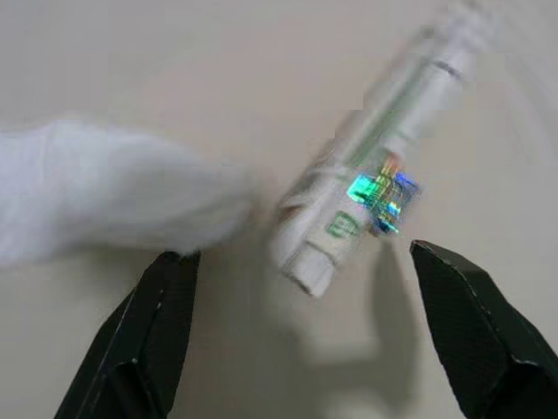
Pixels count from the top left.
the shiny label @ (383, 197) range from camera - 4.6 inches.
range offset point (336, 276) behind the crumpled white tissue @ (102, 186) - 1.0 inches.
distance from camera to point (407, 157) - 5.0 inches.
